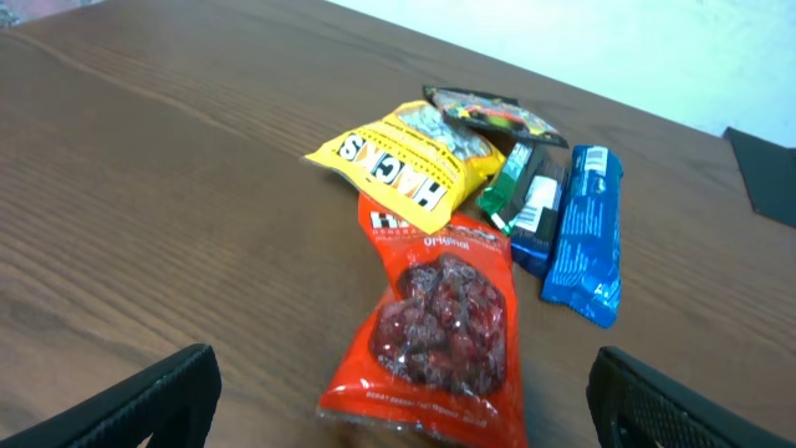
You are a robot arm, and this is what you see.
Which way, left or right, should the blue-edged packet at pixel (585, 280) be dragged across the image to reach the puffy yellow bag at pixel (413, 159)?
left

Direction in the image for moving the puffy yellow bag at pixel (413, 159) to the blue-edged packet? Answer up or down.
down

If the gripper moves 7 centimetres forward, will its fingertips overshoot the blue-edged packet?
no

